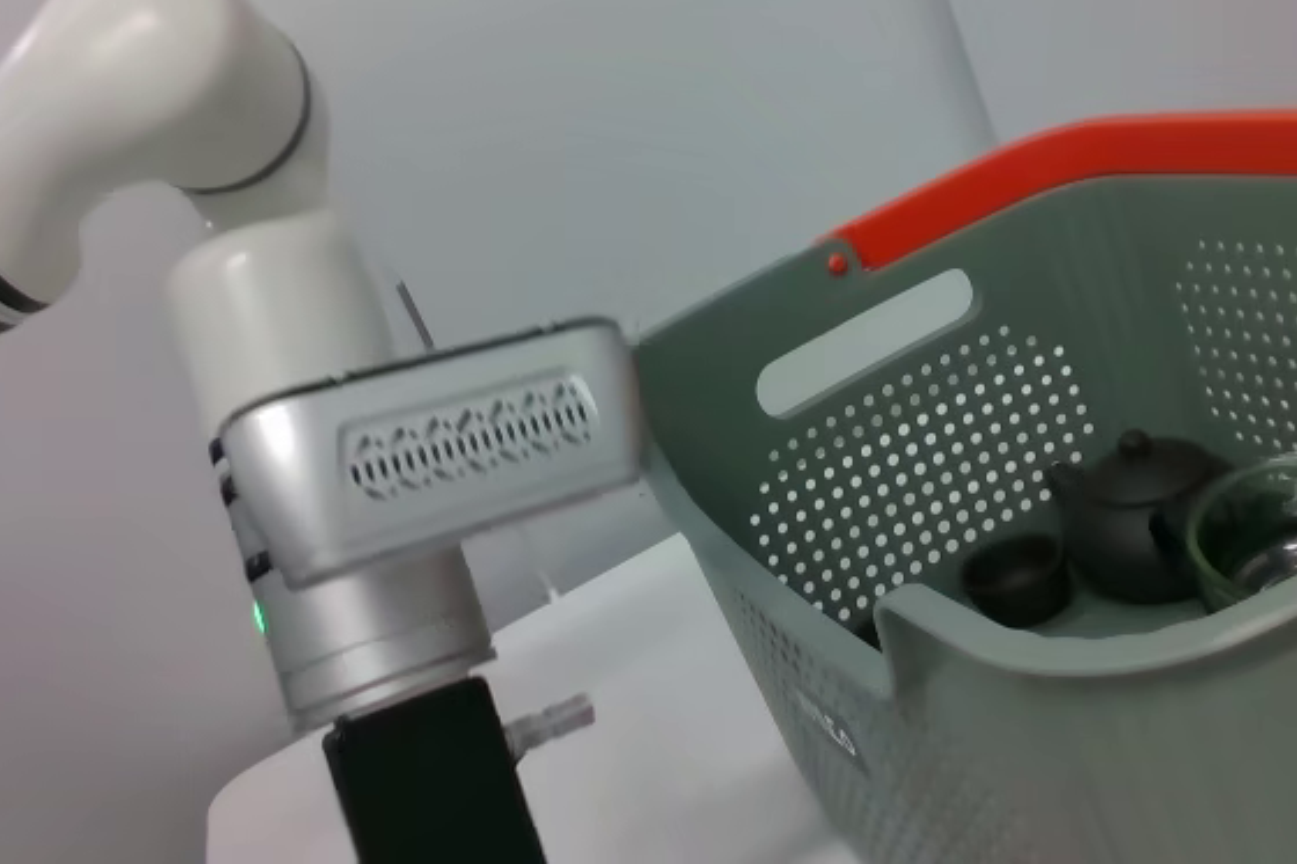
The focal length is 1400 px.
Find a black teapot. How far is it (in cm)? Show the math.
Position in the image: (1122, 506)
Edges: (1104, 590), (1147, 436)
Span in pixels = √((1147 − 1104)² + (590 − 436)²) = 160 px
Physical span ≈ 6.8 cm
Depth = focal length × physical span ÷ span in pixels = 1400 × 6.8 ÷ 160 = 59.5 cm
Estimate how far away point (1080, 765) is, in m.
0.278
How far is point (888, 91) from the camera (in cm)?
85.2
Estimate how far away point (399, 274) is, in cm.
80.8
